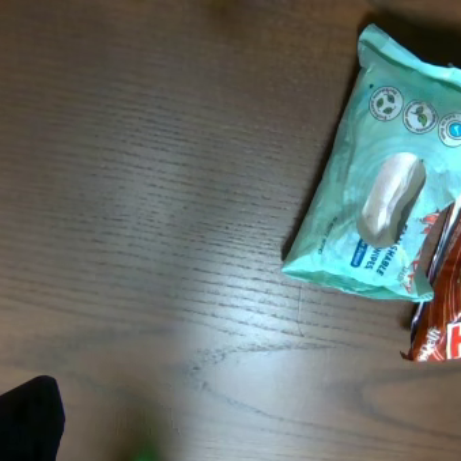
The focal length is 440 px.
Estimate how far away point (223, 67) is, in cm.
20.1
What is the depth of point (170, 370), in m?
0.29
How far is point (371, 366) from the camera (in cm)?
29.1
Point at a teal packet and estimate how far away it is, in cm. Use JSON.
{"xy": [430, 123], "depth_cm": 17.9}
